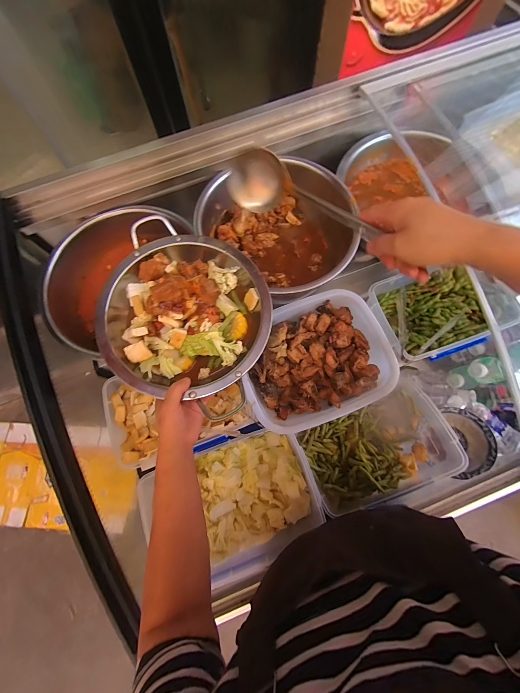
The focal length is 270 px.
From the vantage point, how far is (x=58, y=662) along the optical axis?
1.207 m

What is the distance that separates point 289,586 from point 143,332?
15.03 inches

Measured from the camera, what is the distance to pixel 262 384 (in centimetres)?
62.1

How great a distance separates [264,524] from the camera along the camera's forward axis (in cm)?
63.1

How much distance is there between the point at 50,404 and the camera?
1.433 ft

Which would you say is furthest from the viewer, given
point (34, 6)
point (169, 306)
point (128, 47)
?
point (34, 6)

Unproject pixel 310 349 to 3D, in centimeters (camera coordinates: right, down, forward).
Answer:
(11.8, 0.8, 62.9)

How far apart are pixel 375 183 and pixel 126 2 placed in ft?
2.558

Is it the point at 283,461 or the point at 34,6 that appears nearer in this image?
the point at 283,461

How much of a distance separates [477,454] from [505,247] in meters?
0.565

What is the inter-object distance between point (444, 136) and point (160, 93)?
0.851m

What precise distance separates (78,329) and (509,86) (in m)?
1.528

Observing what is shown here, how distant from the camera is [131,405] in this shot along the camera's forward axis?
0.583 m

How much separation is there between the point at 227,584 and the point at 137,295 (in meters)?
0.564

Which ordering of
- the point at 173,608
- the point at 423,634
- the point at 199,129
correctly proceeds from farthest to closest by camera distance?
the point at 199,129, the point at 173,608, the point at 423,634

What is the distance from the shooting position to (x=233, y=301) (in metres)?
0.478

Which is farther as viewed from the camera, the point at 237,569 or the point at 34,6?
the point at 34,6

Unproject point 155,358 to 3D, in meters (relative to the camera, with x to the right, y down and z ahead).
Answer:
(-0.169, 0.019, 0.440)

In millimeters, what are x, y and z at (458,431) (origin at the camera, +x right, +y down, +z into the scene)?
(467, 199, 638)

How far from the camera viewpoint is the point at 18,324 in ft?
1.431

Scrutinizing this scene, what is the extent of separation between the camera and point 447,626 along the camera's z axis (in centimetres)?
19.0

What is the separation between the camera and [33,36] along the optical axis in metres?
1.062

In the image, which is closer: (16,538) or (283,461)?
(283,461)
